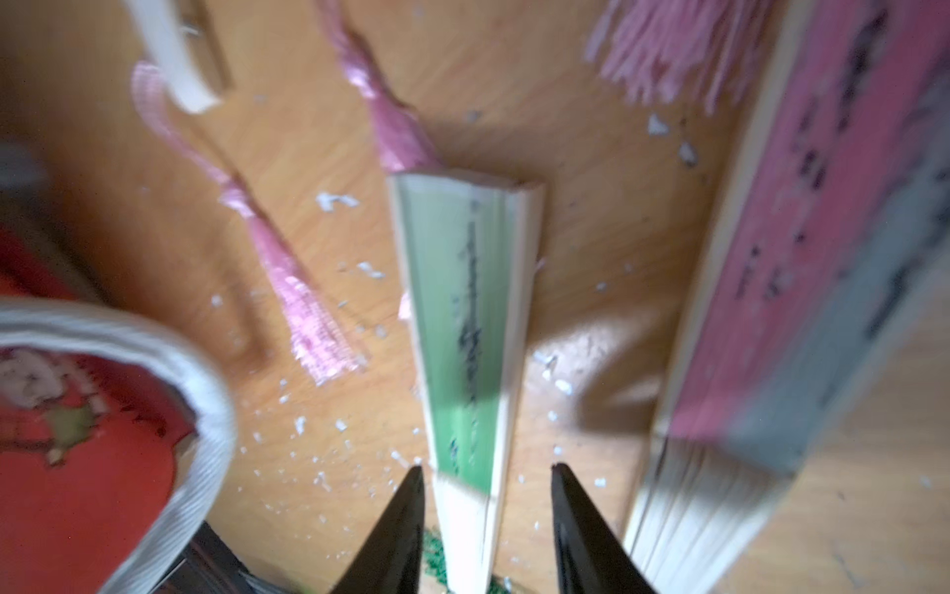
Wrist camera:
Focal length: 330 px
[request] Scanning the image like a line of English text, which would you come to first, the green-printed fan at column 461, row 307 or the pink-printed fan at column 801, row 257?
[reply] the green-printed fan
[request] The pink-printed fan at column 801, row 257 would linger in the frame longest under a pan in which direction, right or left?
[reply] right
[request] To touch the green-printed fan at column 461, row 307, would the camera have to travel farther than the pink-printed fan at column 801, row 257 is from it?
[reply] yes
